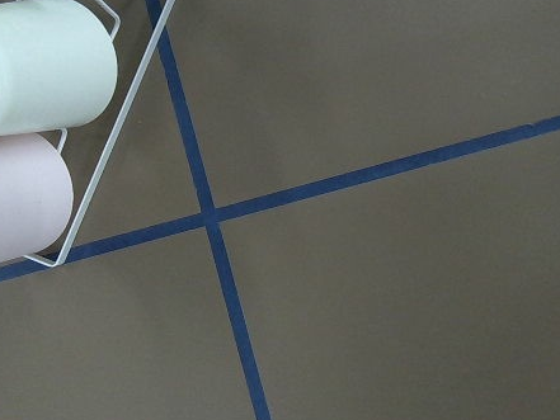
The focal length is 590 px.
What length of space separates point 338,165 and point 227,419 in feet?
0.634

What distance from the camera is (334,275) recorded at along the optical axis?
0.419 metres

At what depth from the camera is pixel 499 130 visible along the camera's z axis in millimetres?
420

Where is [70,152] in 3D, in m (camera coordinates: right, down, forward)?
(-0.150, -0.041, 0.415)

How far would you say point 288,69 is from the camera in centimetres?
41.7

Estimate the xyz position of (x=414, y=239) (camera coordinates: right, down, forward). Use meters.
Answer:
(0.094, 0.020, 0.420)

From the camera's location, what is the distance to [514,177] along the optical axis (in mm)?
420

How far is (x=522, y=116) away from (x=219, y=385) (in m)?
0.284

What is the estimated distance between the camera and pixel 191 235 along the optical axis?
1.370ft

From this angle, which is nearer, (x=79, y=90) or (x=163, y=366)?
(x=79, y=90)

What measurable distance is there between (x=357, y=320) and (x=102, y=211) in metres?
0.196

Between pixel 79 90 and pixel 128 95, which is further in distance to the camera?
pixel 128 95

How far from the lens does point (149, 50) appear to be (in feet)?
1.344

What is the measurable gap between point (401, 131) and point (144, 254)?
0.202m

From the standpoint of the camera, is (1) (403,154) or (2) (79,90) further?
(1) (403,154)

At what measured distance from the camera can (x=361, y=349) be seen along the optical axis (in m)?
0.420

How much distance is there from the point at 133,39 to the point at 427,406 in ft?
1.082

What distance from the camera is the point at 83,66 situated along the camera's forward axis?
303 millimetres

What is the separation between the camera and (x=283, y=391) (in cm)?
41.9

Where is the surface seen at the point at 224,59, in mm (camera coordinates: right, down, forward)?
(-40, -108, 417)

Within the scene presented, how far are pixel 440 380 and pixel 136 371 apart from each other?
0.211 metres
